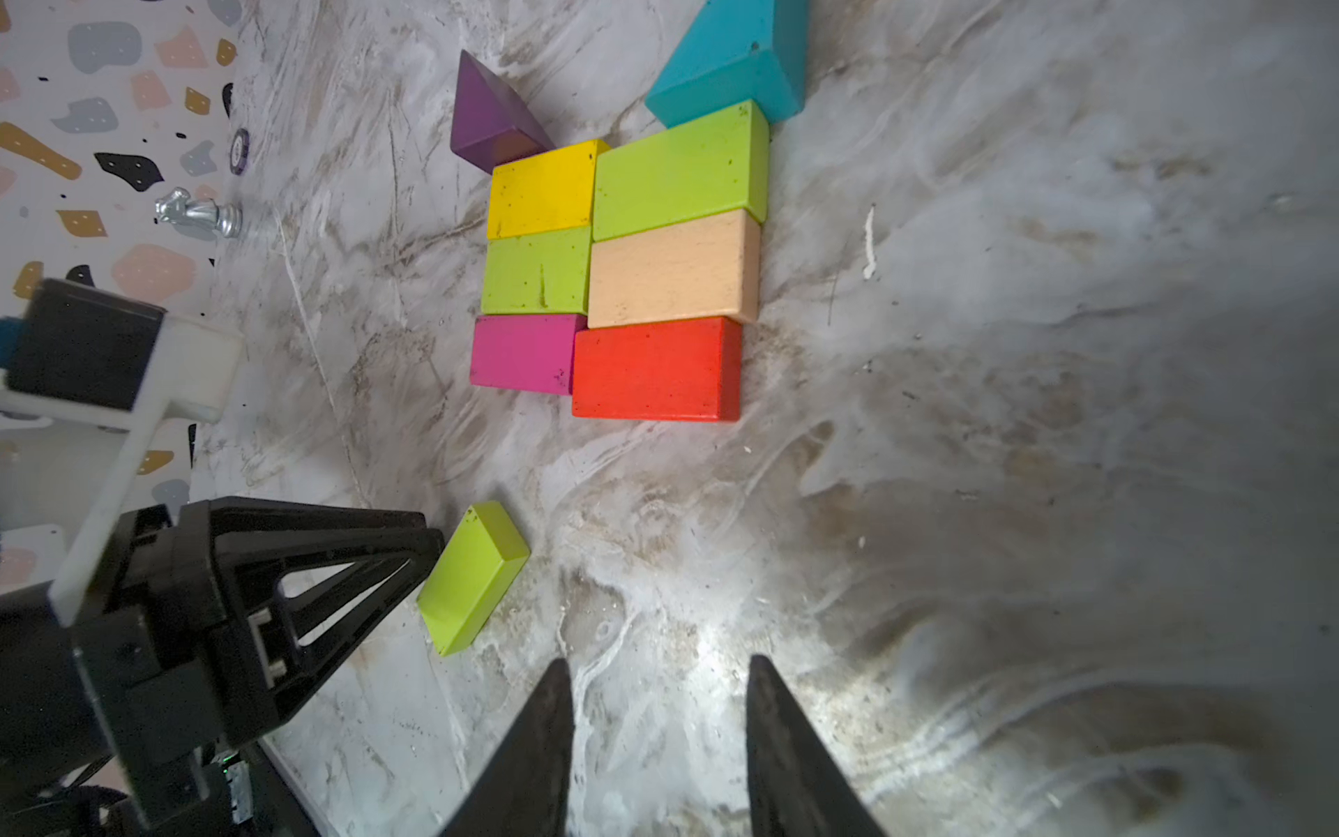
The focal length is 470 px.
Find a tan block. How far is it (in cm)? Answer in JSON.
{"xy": [681, 271], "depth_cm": 14.7}
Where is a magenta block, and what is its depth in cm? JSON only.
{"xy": [523, 347], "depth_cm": 18.5}
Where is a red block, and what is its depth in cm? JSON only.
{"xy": [662, 370], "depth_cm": 14.8}
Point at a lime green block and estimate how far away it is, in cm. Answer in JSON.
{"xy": [690, 172], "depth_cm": 14.6}
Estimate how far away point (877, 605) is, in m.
0.125
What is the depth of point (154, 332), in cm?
14.2
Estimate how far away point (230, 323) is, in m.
0.429
